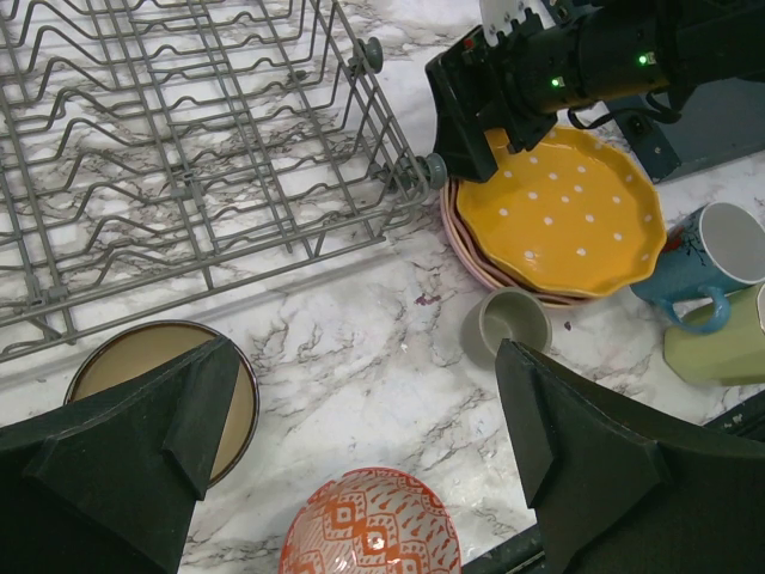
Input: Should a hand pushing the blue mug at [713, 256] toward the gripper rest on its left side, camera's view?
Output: no
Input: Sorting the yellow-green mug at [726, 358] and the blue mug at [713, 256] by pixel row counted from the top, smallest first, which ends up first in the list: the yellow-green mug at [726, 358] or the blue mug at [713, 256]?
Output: the blue mug
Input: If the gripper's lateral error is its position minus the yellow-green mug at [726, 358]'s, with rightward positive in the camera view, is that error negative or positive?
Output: negative
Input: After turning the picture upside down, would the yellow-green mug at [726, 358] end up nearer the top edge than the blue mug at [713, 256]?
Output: yes
